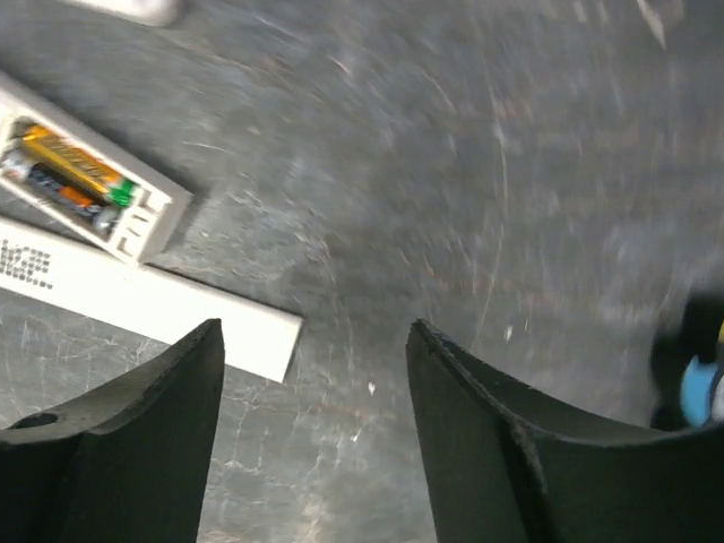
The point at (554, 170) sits 17.6 cm from the camera.
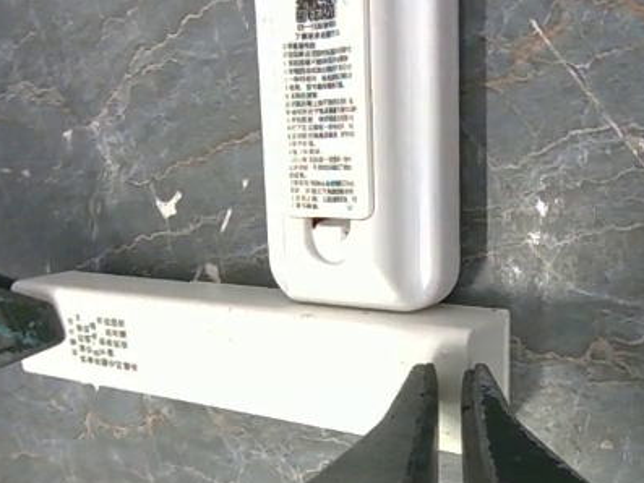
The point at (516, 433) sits 9.8 cm from the camera.
